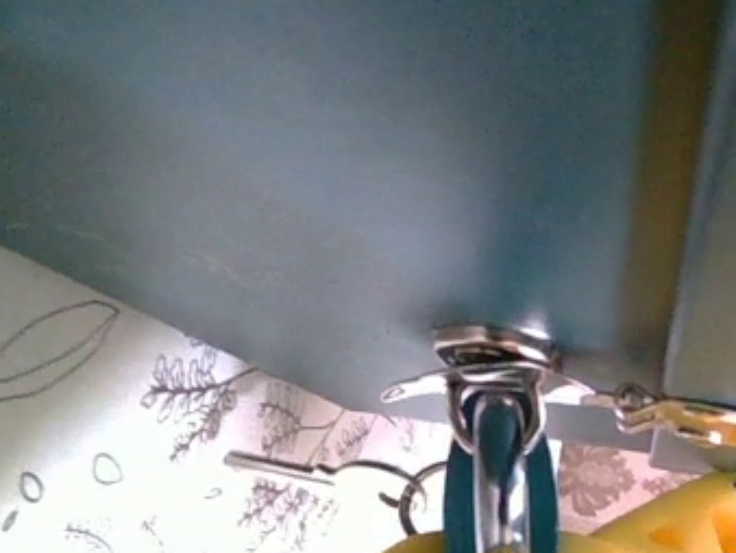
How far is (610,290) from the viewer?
7.3 centimetres

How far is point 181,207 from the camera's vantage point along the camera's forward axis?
0.075 meters

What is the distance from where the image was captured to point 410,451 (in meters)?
0.238

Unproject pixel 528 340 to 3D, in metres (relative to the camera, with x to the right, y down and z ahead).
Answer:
(0.017, 0.007, 0.089)

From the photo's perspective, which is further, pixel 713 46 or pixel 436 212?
pixel 436 212

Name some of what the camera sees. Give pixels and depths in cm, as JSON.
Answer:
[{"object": "padlock", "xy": [486, 493], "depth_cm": 8.0}, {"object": "box hasp", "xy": [491, 349], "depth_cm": 8.9}]

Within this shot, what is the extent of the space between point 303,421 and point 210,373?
39mm

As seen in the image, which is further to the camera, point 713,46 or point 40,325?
point 40,325

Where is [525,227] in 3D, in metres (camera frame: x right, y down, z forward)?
(0.012, -0.004, 0.065)

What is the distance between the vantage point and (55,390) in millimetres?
100

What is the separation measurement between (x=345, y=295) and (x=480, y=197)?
0.102 feet

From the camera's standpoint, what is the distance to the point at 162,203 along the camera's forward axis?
75mm

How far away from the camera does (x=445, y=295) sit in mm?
83

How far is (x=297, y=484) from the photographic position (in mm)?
168

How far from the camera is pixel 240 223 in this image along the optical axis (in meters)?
0.076

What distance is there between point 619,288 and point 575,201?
0.016m

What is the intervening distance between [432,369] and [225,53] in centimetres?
6.5

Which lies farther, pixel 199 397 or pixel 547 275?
pixel 199 397
